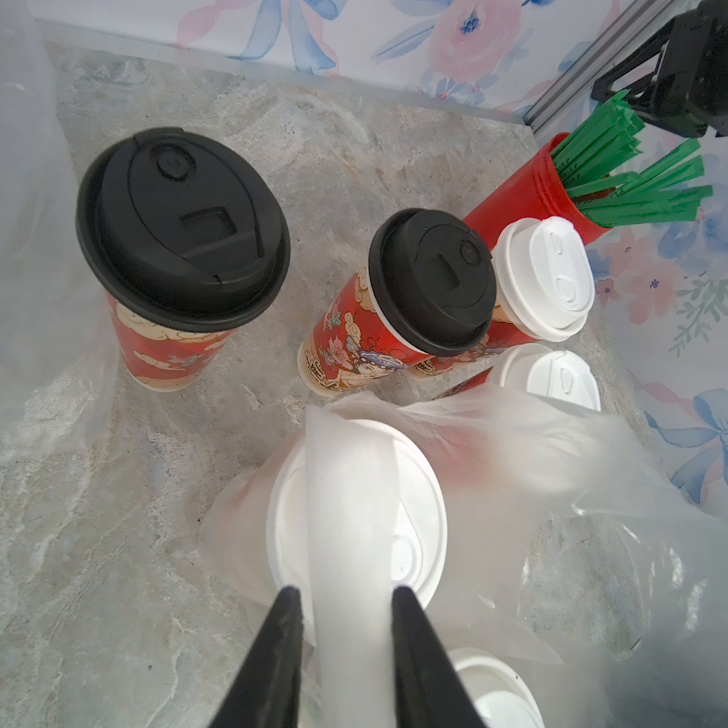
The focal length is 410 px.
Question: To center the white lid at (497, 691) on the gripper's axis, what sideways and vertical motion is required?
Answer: Go 6.4cm right and 11.3cm down.

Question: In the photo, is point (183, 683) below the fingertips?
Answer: Yes.

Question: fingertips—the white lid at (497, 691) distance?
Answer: My estimate: 13.6cm.

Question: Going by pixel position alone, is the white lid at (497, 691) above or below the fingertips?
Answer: In the camera image, the white lid at (497, 691) is below the fingertips.

